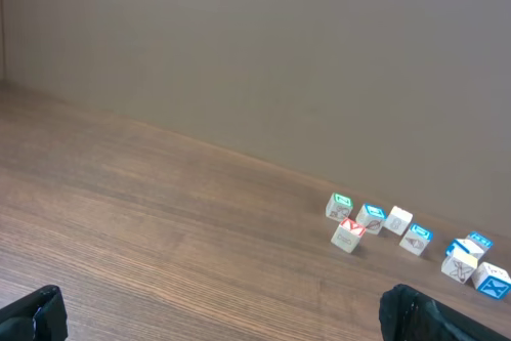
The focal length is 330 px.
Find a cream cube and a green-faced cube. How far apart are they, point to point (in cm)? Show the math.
Cream cube: at (459, 264), depth ~ 44.2 cm
Green-faced cube: at (341, 204), depth ~ 49.4 cm
Gap in the image plane ~ 16.2 cm
Depth gap = 49.4 - 44.2 = 5.2 cm
Total distance = sqrt(gap in the image plane**2 + depth gap**2) = sqrt(16.2**2 + 5.2**2) = 17.0 cm
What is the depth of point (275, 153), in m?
0.62
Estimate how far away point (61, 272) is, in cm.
29.4
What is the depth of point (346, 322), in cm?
33.2
